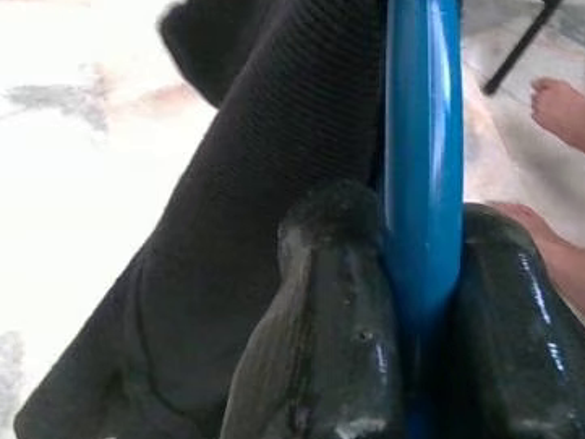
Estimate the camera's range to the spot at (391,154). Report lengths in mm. Estimated at 71 mm.
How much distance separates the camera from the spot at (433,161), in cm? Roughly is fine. It's 7 cm away.
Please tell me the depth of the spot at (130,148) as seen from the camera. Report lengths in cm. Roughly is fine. Maybe 96 cm.
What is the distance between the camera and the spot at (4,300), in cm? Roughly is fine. 83 cm or so.
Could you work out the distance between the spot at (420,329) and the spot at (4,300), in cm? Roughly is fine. It comes to 84 cm.
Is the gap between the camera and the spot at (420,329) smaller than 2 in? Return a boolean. false
